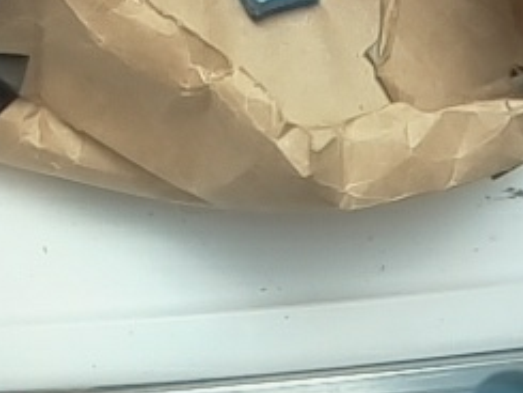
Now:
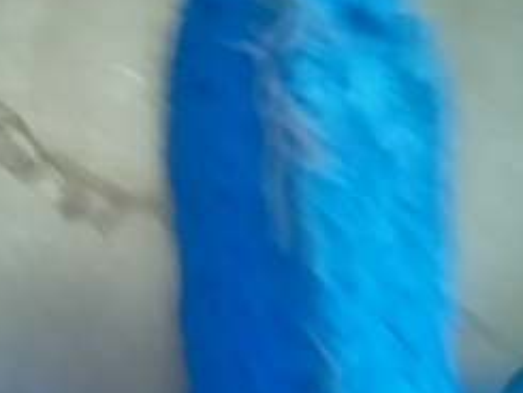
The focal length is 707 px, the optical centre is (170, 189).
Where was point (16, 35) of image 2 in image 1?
out of view
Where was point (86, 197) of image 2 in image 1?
out of view
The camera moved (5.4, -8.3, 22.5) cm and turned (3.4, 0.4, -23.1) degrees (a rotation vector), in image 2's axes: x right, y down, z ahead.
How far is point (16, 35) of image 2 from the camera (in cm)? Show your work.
Match in image 1: out of view, so can't triangulate
Estimated depth: about 8.7 cm
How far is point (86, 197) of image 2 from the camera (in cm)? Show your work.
Match in image 1: out of view, so can't triangulate
Estimated depth: about 8.4 cm
